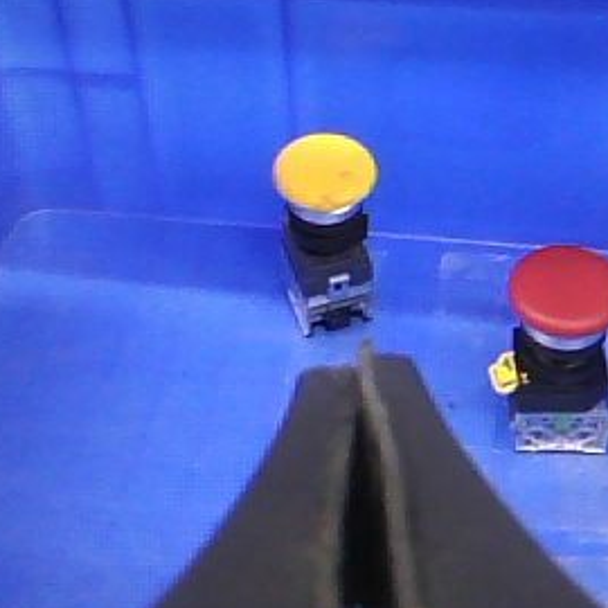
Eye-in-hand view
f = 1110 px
The width of the yellow button at pixel (327, 170) is 4 cm.
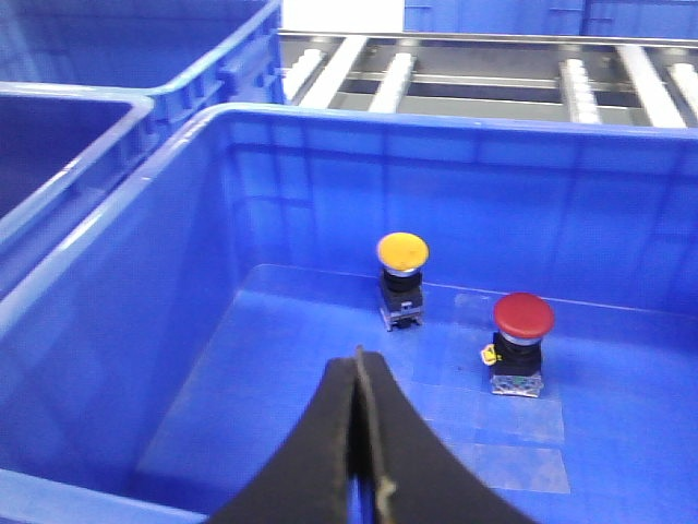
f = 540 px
The width of the red button at pixel (525, 316) is 4 cm.
